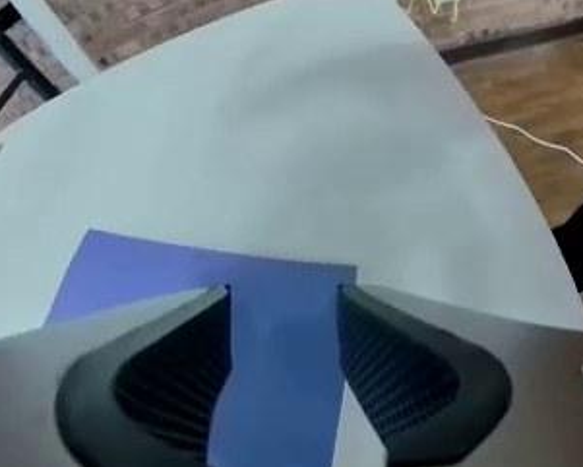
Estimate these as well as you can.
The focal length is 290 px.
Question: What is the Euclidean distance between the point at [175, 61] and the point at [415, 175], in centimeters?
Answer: approximately 31.4 cm

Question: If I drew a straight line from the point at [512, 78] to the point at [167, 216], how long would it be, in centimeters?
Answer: approximately 141.4 cm

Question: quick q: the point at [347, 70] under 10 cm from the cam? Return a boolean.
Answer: false

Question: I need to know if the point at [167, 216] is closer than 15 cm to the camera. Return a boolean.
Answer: false

